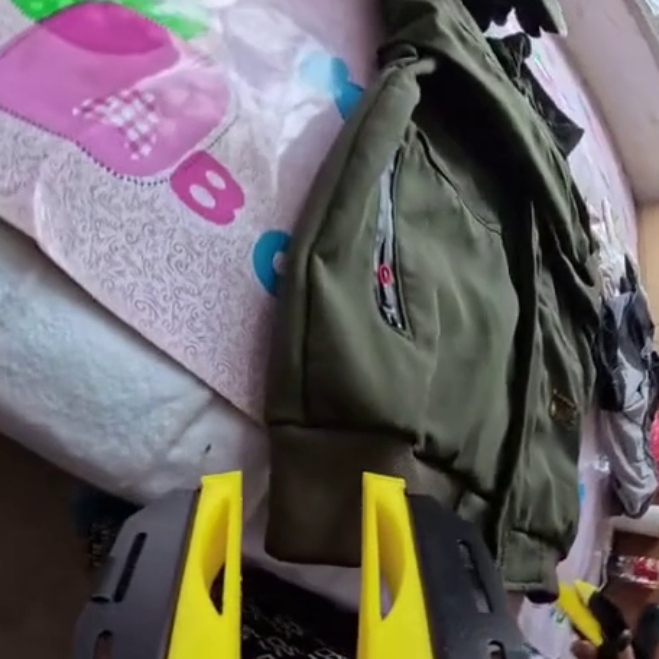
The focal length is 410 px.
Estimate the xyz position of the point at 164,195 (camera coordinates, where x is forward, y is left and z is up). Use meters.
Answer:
(0.222, 0.089, 0.081)

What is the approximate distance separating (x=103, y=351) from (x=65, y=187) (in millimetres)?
89

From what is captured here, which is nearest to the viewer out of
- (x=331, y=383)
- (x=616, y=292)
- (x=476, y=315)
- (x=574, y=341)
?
(x=331, y=383)

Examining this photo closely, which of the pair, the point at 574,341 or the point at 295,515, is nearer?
the point at 295,515

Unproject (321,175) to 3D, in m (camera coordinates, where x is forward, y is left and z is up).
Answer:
(0.278, 0.004, 0.105)

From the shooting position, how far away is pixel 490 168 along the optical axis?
484 millimetres

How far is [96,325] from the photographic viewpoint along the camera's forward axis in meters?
0.183

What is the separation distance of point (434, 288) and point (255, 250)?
144 millimetres

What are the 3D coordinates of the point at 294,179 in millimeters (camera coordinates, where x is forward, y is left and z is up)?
(294, 23, 109)

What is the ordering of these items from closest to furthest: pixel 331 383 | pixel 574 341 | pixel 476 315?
pixel 331 383 → pixel 476 315 → pixel 574 341

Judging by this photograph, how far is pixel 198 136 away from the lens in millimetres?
246

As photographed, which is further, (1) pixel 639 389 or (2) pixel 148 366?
(1) pixel 639 389

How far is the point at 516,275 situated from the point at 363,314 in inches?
11.98

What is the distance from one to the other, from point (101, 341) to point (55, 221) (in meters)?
0.066

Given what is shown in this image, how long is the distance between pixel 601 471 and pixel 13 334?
1.011m

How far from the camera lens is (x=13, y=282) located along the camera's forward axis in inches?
6.29

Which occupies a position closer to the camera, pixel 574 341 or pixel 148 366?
pixel 148 366

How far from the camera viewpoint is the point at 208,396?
0.215 meters

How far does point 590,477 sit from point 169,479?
0.863 m

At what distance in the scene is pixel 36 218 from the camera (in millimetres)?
169

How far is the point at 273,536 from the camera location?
205mm

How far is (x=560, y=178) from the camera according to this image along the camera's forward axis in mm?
549

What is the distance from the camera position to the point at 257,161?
275 mm
